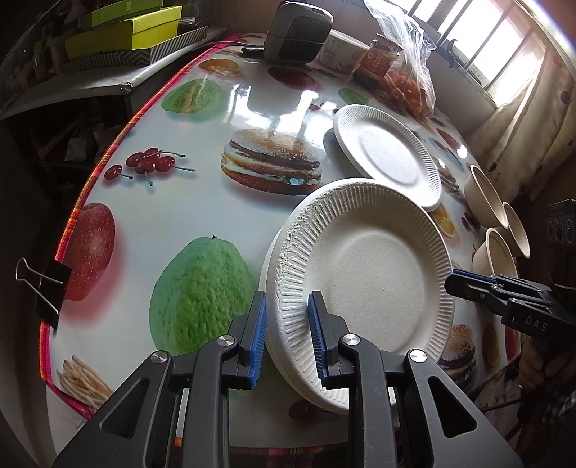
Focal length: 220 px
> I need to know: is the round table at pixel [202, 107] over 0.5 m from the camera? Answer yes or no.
no
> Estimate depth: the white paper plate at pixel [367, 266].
roughly 15.5 cm
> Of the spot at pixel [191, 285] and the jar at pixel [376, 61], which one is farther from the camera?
the jar at pixel [376, 61]
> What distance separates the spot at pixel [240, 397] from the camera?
roughly 11.1 cm
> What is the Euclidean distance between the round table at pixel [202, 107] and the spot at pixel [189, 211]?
roughly 14.0 cm
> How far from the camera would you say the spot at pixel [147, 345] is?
roughly 10.8 cm
